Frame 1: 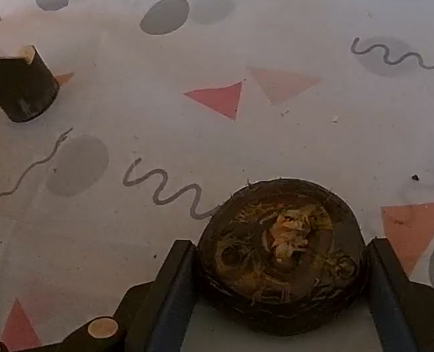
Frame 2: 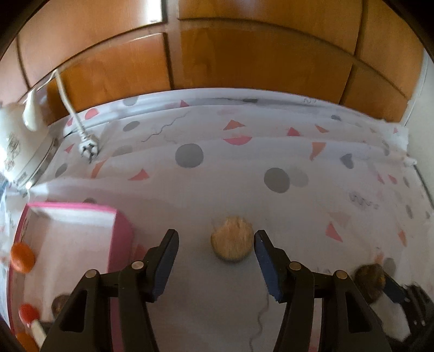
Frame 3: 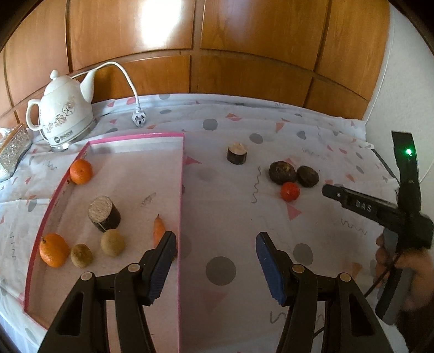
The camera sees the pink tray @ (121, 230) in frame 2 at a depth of 11.1 centimeters.
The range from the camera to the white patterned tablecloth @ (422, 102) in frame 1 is 14.9 centimeters.
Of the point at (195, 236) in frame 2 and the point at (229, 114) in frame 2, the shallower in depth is the point at (195, 236) in frame 2.
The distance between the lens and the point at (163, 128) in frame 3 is 31.7 centimeters.
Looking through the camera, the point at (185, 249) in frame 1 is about 11.2 centimeters away.
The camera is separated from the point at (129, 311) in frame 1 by 9.2 centimeters.
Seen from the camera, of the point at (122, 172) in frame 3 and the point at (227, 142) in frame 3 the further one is the point at (227, 142) in frame 3.
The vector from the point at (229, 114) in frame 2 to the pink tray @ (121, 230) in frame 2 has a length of 20.9 centimeters.
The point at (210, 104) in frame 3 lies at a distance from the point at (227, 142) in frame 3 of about 16.6 centimeters.
